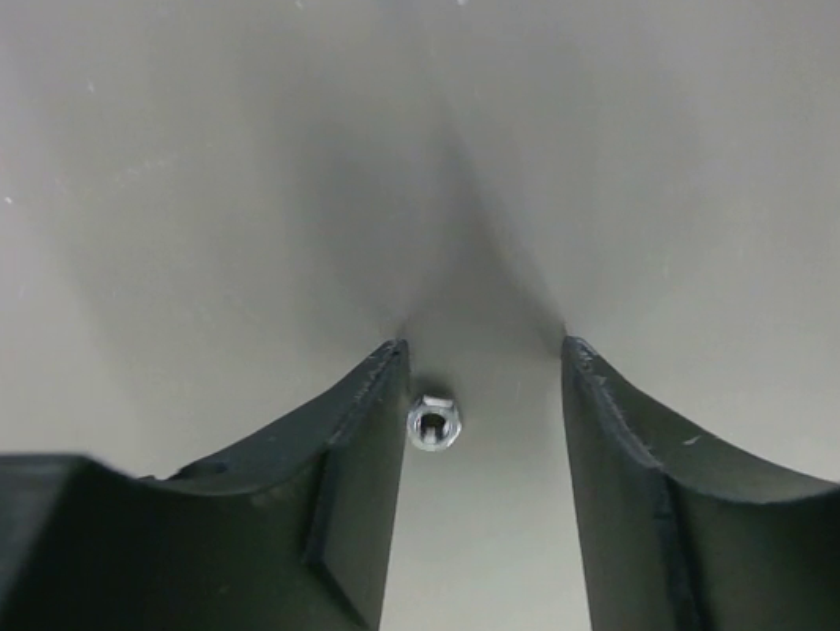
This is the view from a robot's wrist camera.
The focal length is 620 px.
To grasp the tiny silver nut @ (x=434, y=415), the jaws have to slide left.
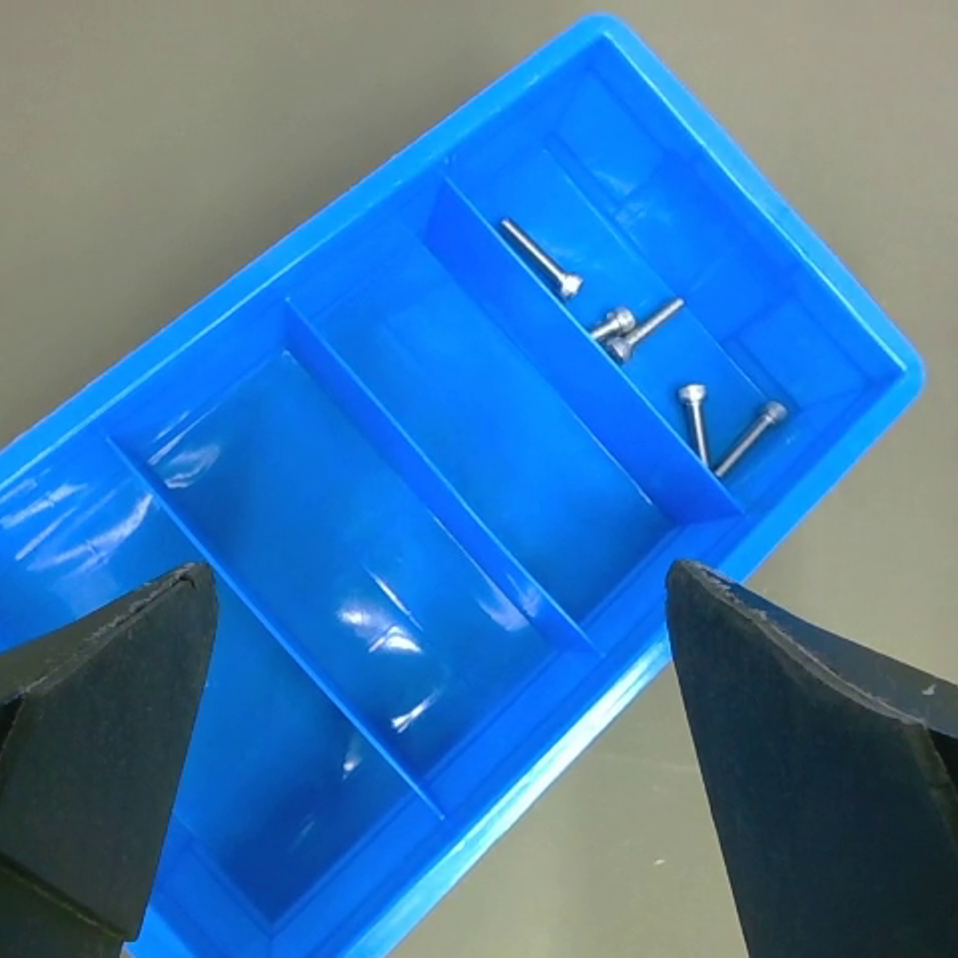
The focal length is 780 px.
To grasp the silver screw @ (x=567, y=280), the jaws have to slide right.
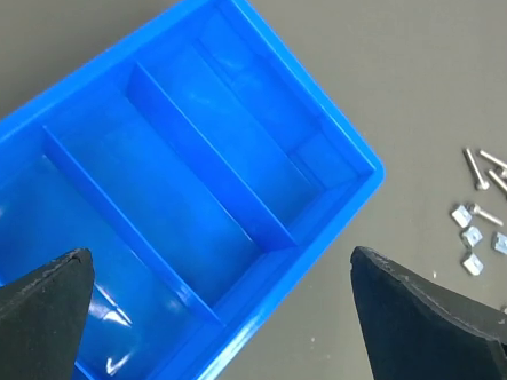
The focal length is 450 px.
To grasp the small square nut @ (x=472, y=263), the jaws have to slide right.
